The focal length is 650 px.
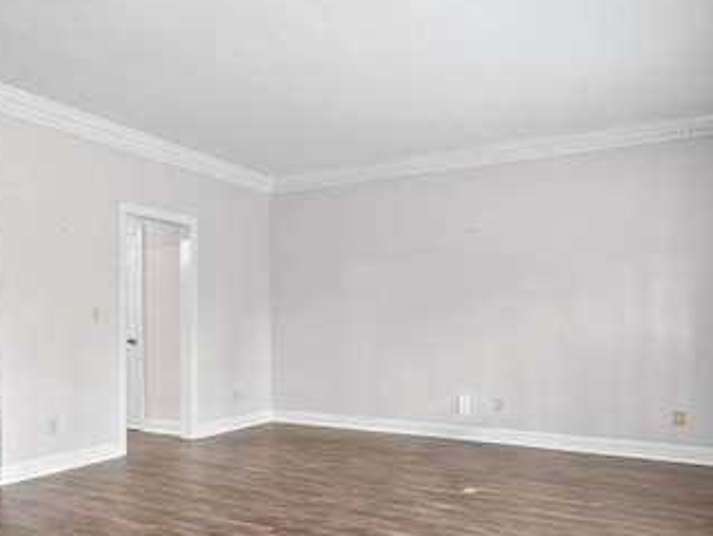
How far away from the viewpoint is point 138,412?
21.9 ft

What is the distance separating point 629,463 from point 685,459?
0.47m

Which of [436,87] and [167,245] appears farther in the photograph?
[167,245]

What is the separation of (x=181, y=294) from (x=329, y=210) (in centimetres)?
191

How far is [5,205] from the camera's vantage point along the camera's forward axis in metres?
4.33

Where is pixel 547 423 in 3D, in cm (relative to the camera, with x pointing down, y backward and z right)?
(142, -614, 167)

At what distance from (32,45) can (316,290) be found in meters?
4.12

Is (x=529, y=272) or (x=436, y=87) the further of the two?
(x=529, y=272)

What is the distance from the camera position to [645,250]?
595 centimetres

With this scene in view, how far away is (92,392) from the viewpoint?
4995 mm

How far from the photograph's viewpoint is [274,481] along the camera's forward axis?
15.1ft

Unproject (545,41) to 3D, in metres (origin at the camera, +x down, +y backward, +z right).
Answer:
(-1.30, -4.16, 1.05)

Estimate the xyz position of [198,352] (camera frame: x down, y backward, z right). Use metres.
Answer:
(0.84, -6.31, -1.59)

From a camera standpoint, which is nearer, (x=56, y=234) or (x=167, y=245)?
(x=56, y=234)

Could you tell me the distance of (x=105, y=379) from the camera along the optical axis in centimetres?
514

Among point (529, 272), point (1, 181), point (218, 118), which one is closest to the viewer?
point (1, 181)

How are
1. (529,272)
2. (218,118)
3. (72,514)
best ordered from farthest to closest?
(529,272) → (218,118) → (72,514)

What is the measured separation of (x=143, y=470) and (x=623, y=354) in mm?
4119

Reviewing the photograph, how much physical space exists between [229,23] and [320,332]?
4107mm

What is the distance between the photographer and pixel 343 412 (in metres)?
7.00

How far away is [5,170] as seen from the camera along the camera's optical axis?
14.3 feet

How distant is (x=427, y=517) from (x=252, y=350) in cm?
367

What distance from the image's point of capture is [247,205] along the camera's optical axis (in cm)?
720
